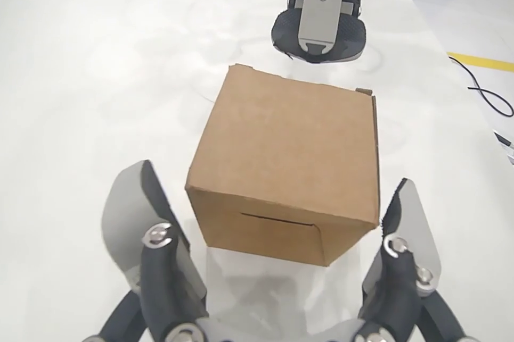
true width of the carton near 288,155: 0.077 metres
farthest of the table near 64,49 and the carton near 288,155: the table
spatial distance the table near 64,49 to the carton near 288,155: 0.290 metres
